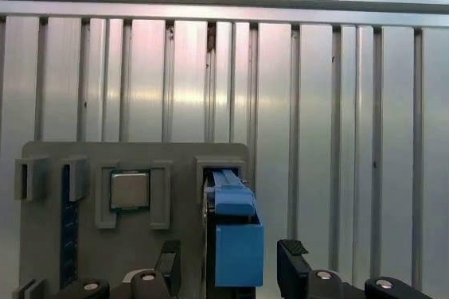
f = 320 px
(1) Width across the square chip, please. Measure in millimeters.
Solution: 32 mm.
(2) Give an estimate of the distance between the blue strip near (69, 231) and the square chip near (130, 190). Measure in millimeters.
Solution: 61 mm.
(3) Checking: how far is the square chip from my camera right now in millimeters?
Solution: 276 mm.
